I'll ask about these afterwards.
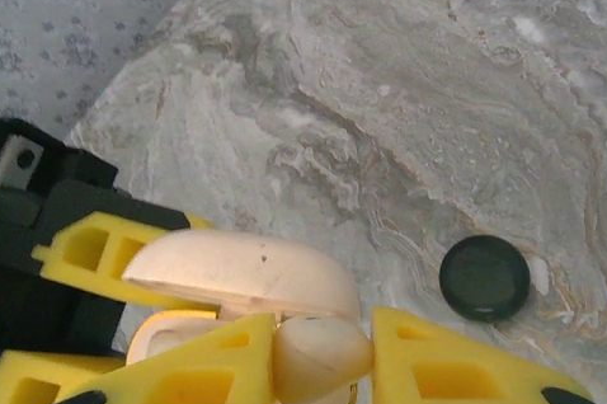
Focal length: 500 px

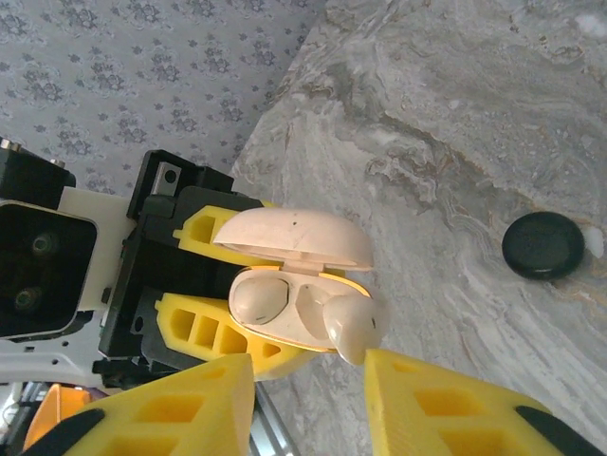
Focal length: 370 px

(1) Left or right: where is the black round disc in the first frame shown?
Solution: right
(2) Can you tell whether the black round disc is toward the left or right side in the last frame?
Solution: right
